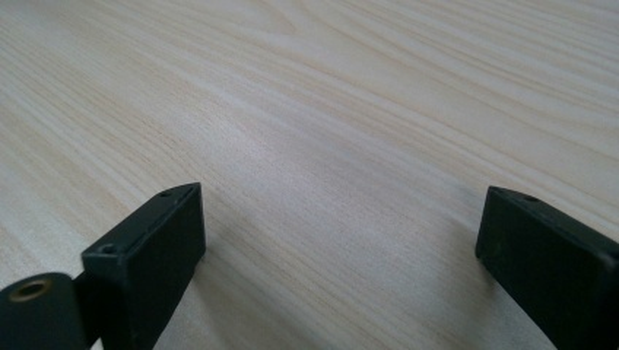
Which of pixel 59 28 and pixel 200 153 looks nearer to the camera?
pixel 200 153

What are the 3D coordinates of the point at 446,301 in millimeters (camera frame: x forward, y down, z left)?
(98, 39, -42)

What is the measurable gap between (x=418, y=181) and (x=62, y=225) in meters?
0.126

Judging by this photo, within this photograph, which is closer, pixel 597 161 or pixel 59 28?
pixel 597 161

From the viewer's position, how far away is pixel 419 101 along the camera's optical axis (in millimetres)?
132

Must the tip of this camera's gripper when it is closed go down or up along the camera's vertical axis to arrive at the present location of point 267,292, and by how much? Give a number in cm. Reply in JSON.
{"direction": "down", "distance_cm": 3.0}

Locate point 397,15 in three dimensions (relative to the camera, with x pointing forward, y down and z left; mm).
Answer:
(156, -79, -44)

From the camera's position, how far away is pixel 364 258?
0.103 metres

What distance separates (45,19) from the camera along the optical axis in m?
0.155

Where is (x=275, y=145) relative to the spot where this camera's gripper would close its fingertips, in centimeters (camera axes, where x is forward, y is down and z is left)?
(1.0, -1.8, 2.2)

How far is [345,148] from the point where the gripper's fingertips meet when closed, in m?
0.020

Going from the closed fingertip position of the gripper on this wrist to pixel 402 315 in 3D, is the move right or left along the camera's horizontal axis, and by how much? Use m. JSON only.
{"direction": "right", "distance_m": 0.019}

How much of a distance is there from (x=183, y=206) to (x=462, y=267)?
0.284ft

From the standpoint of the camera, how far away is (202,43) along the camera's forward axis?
147mm

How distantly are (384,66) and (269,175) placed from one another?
0.237 ft

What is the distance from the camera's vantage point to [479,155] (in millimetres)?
120

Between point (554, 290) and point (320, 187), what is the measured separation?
0.232 ft

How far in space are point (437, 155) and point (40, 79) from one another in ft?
0.560

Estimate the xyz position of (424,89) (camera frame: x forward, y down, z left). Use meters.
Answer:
(0.135, -0.036, -0.049)

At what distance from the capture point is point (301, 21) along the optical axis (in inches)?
6.05

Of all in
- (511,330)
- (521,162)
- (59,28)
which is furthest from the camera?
(59,28)

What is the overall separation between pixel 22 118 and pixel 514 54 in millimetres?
213

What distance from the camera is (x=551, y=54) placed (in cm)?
14.4

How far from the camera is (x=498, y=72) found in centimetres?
13.9

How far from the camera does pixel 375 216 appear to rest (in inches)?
4.32

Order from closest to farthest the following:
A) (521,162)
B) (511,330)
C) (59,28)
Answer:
(511,330) < (521,162) < (59,28)

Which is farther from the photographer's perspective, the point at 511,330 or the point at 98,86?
the point at 98,86
